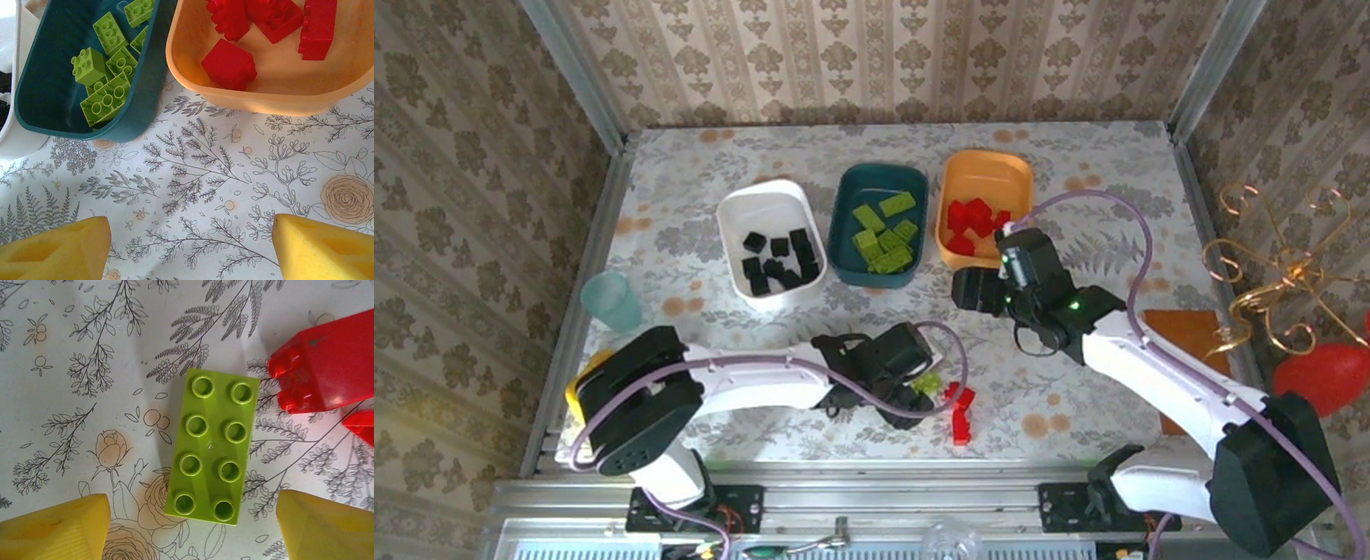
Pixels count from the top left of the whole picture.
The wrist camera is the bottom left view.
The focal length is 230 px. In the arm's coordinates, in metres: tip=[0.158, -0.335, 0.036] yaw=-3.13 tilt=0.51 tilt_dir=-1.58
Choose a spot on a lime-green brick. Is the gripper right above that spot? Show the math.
Lime-green brick: pixel (211, 445)
Where the gripper would land: (193, 500)
Error right in the picture ≈ 0.008 m
Error up in the picture ≈ 0.024 m
Picture right, in the arm's axes = (cos(yaw), sin(yaw)) = (cos(-3.13), sin(-3.13)) = (-1.000, -0.012)
Picture up, in the arm's axes = (-sin(yaw), cos(yaw)) = (0.012, -1.000)
Move = error right × picture right + error up × picture up = 0.008 × (-1.000, -0.012) + 0.024 × (0.012, -1.000) = (-0.008, -0.024) m
Goal = tip + move = (0.158, -0.335) + (-0.008, -0.024) = (0.150, -0.359) m
Distance to move = √((-0.008)² + (-0.024)²) = 0.025 m
Lined up (within 0.02 m)? 0.025 ≥ 0.02, so no
